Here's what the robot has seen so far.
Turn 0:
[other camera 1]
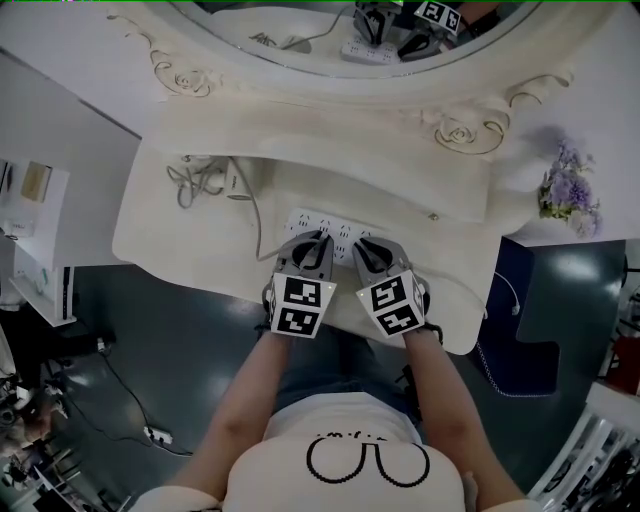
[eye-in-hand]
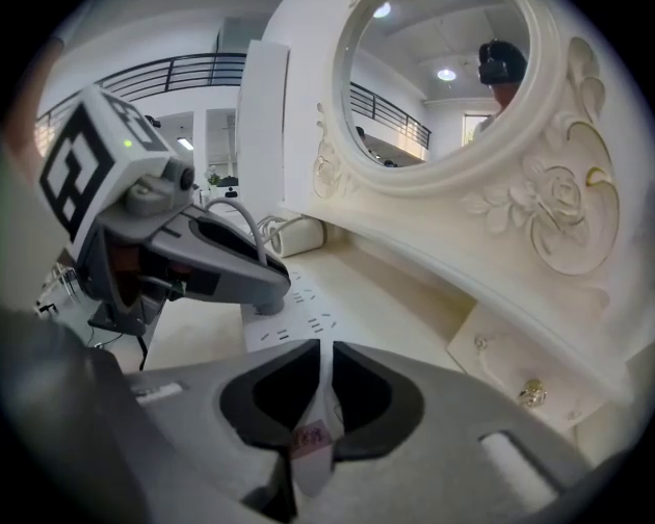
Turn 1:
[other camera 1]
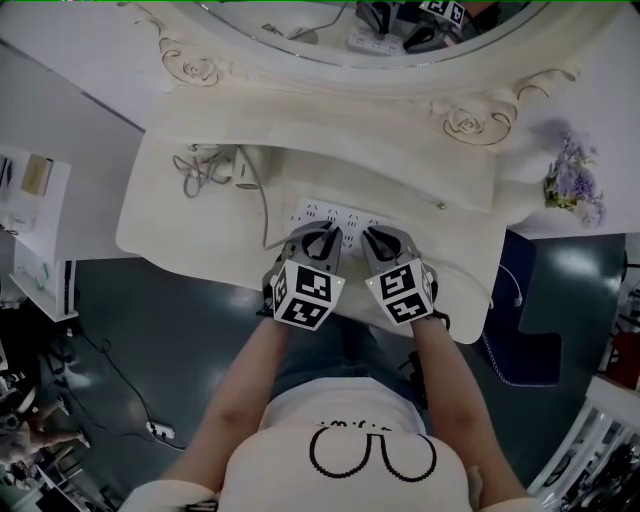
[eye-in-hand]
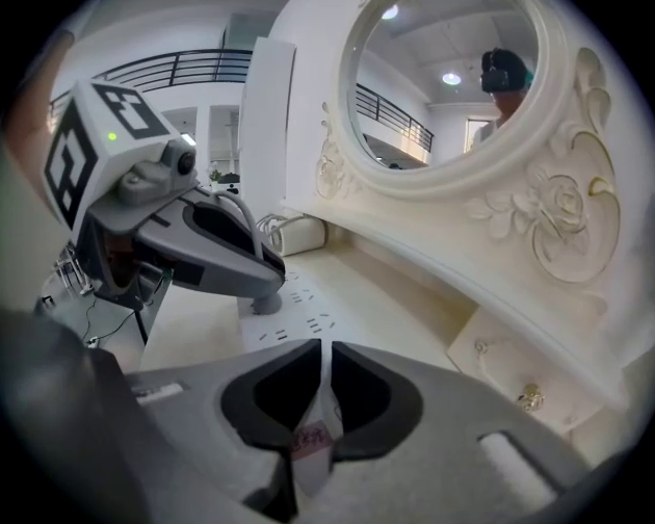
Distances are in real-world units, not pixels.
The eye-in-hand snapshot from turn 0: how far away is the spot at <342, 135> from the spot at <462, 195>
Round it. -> About 33 cm.
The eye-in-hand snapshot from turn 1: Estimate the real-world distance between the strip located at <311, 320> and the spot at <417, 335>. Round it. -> About 13 cm, straight-line.
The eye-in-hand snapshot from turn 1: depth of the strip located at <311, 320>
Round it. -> Depth: 16 cm.
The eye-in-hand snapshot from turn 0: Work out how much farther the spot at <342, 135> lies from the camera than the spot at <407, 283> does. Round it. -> It's 9 cm deeper.
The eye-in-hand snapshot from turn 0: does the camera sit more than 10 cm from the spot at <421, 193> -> Yes.
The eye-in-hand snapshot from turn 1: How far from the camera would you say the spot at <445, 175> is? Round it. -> Maybe 18 cm.
